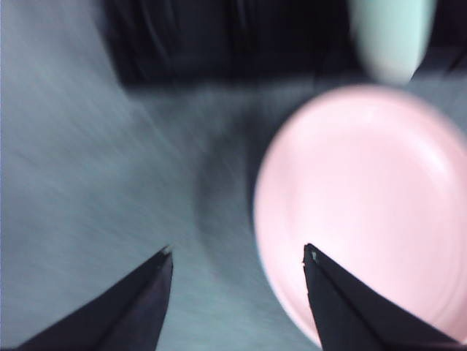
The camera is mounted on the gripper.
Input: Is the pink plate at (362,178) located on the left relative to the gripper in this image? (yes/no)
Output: No
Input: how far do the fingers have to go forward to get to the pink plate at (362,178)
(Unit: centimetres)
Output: Approximately 15.6 centimetres
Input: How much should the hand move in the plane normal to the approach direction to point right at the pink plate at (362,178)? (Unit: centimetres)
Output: Right by 10.2 centimetres, down by 2.9 centimetres
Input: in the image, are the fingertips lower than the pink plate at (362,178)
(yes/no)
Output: Yes
